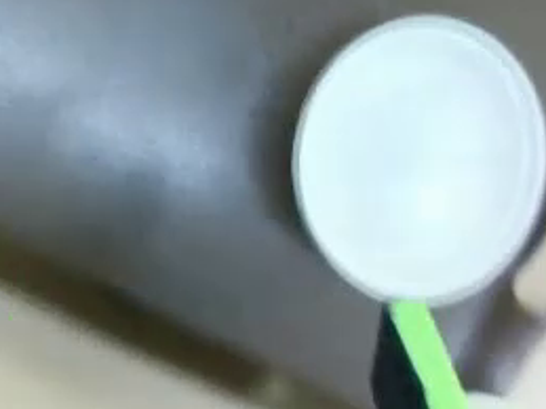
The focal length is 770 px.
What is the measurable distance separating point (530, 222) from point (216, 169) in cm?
15.1

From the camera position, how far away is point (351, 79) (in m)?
0.322

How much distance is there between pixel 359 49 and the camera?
0.320 metres

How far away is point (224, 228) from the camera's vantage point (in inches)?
13.07

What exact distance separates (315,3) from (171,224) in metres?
0.114

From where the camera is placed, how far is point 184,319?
0.333 m

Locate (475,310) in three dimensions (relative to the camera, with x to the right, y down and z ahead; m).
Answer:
(0.098, 0.052, 0.361)

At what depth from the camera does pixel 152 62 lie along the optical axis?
0.315 metres

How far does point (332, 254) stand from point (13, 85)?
15.2cm

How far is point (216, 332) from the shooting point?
33.7 cm

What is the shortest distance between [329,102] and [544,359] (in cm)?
17.6

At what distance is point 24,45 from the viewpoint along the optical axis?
0.304 metres

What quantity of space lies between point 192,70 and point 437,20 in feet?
0.358

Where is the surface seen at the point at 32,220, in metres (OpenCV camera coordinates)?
(-0.101, 0.008, 0.315)

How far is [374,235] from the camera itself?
13.07 inches

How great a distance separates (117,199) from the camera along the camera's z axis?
0.321 meters

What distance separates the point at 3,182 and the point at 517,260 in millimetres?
241

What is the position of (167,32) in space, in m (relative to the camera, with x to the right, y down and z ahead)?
(-0.044, -0.072, 0.315)
